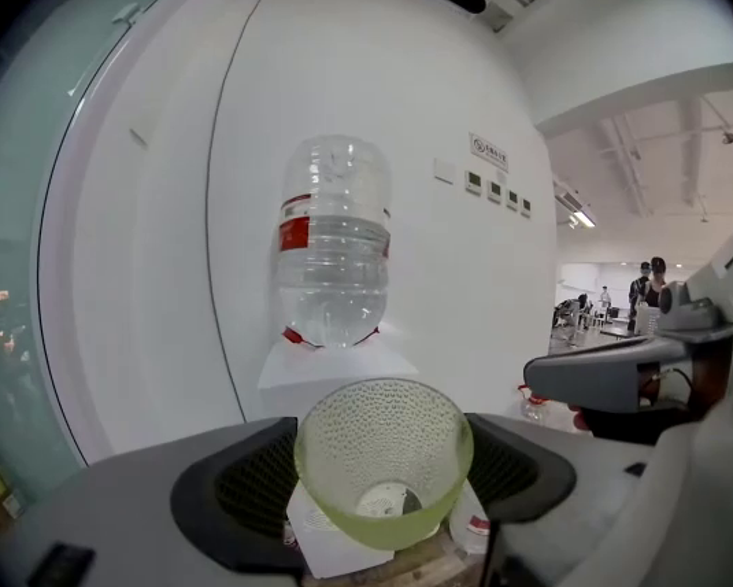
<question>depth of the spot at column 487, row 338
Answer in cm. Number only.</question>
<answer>83.6</answer>
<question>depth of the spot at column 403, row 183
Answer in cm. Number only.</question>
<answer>68.0</answer>
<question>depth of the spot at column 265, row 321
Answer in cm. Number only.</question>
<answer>54.9</answer>
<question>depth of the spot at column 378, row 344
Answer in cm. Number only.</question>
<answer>51.2</answer>
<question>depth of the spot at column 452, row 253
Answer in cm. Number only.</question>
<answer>75.6</answer>
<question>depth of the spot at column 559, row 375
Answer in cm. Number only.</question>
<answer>8.6</answer>
